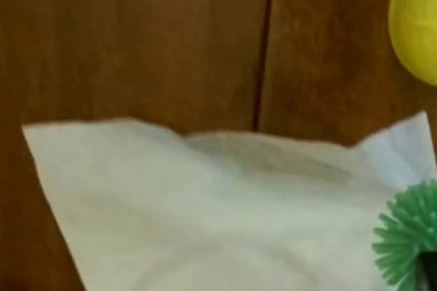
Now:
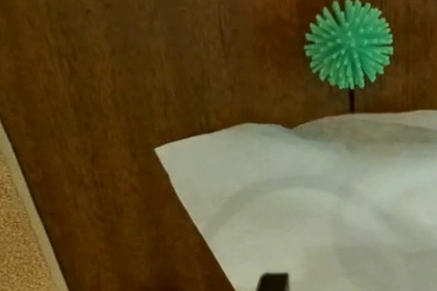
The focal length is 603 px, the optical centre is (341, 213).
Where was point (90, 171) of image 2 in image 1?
out of view
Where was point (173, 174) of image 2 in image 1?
[39, 161]
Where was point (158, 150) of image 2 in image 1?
[26, 130]
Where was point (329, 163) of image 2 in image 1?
[216, 181]
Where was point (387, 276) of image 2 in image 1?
out of view
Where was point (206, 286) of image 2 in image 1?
out of view
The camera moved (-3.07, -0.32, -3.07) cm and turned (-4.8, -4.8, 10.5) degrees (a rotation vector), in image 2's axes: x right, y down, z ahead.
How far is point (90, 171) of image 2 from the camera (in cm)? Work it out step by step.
Same point in image 1: out of view, so can't triangulate
Depth ≈ 31.5 cm
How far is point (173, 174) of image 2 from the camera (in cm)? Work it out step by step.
Same point in image 1: (39, 161)
Lens distortion: small
Without the rotation = (39, 161) rotated by (4.8, 4.8, -10.5) degrees = (89, 163)
Parallax in x = 89 - 173 = -84 px
Pixels from centre = 89 - 341 = -252 px
Depth = (focal length * move right - pixels from centre * move ahead) / parallax = (603 * (-3.07) - (-252) * (-3.07)) / (-84) = (-1851.21 - 773.64) / (-84) = -2624.85 / (-84) = 31.2 cm
